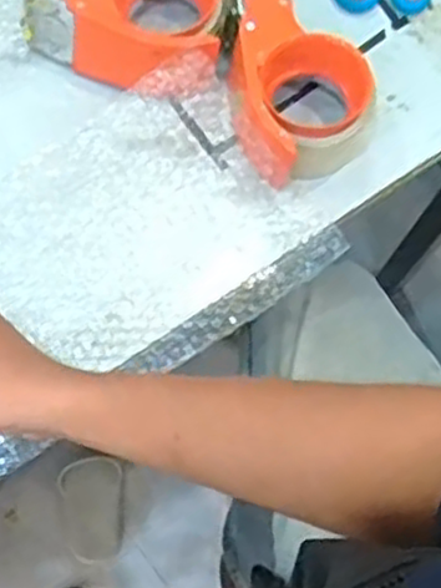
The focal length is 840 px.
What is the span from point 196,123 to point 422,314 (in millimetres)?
876

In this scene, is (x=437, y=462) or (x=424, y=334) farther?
(x=424, y=334)

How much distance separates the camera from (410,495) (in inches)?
16.24

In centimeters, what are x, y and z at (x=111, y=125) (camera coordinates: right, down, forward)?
(-8.4, -12.6, 65.9)

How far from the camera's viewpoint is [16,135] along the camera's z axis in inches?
25.92

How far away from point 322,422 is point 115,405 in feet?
0.39

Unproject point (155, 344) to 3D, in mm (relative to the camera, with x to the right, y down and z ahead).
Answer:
(-48, 37, 616)

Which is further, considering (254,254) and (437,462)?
(254,254)

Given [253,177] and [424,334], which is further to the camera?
[424,334]

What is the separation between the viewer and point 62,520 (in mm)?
1260

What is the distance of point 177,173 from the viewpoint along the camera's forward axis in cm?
65.6

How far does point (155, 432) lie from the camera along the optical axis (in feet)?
1.53

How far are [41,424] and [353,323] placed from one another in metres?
0.30

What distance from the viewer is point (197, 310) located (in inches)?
24.71

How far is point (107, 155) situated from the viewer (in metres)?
0.66

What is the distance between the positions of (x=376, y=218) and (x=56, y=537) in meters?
0.80

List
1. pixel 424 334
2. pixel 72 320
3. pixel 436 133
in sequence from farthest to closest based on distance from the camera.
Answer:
pixel 424 334 → pixel 436 133 → pixel 72 320

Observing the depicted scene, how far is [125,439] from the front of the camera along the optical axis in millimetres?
471

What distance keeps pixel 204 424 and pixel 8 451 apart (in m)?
0.19

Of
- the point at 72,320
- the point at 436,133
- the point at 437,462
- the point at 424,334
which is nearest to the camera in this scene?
the point at 437,462

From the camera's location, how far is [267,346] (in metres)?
0.74

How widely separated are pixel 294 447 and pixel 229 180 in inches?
10.92

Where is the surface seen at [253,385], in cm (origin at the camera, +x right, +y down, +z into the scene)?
(1.8, 5.0, 45.6)
